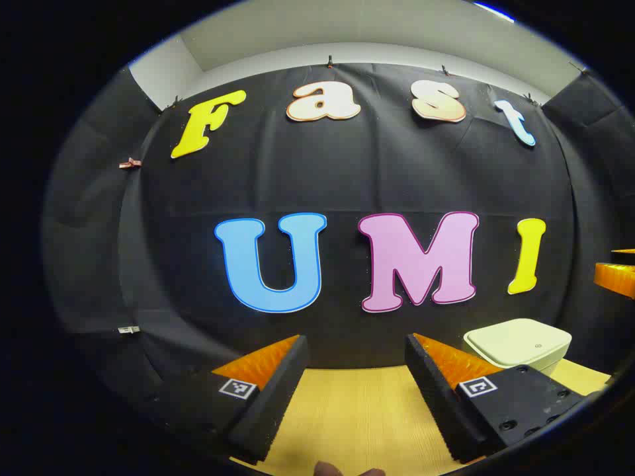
For this image, determine the depth of the spot at pixel (346, 110). I need it in meters. Leave out the unit.
Answer: 0.555
What is the distance between the camera and the spot at pixel (282, 336) in meters? Leave out the unit.
Answer: 0.588
The spot at pixel (427, 170) is how far from the camera in meters? Leave out the unit.
Answer: 0.531
What's the distance from my viewpoint to the spot at pixel (409, 251) in meters? Leave out the unit.
Answer: 0.533
